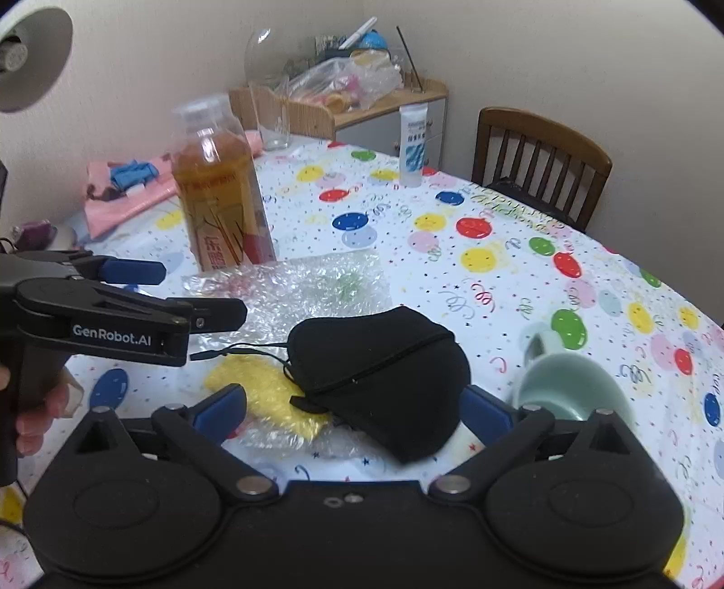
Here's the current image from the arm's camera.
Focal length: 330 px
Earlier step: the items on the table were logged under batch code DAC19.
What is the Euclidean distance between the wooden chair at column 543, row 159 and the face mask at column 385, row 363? 102.0 centimetres.
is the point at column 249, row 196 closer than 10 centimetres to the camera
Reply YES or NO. NO.
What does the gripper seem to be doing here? It seems to be handling a black fabric item on a cluttered table.
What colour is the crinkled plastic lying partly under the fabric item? Yellow
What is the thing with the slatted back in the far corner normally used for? Sitting on
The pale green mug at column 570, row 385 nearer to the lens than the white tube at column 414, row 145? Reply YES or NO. YES.
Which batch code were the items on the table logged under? The items were logged under batch code DAC19.
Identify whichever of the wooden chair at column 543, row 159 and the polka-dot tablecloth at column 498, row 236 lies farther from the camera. The wooden chair.
